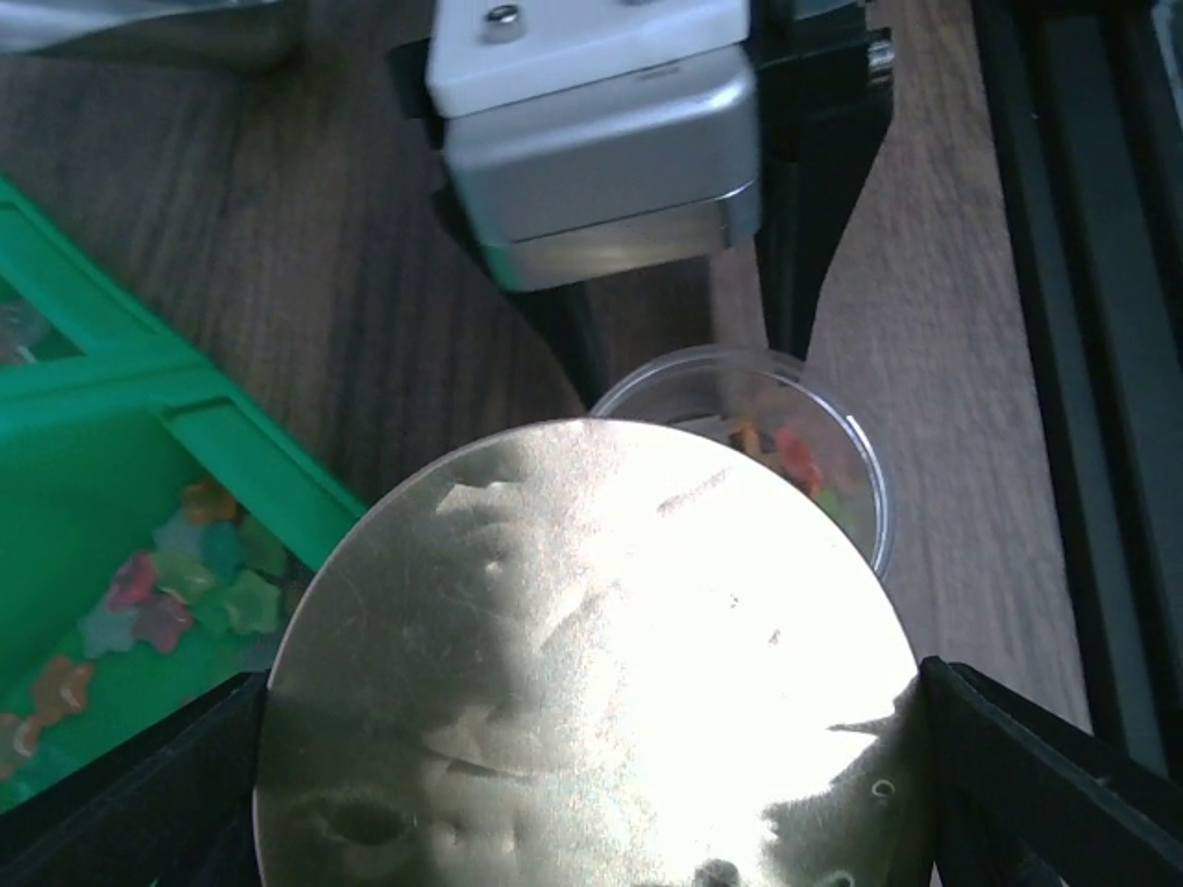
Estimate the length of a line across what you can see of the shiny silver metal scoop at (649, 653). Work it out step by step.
Physical size ≈ 7.7 cm
Opposite edges: (281, 653), (910, 653)
Size in pixels = 910 - 281 = 629 px
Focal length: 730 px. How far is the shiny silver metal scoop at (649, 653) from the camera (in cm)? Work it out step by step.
Depth = focal length · physical size / size in pixels = 730 · 7.7 / 629 = 8.9 cm
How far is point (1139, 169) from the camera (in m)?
0.256
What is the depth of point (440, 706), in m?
0.086
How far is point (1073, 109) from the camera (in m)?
0.264
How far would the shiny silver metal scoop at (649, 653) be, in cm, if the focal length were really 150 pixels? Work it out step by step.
Depth = focal length · physical size / size in pixels = 150 · 7.7 / 629 = 1.8 cm
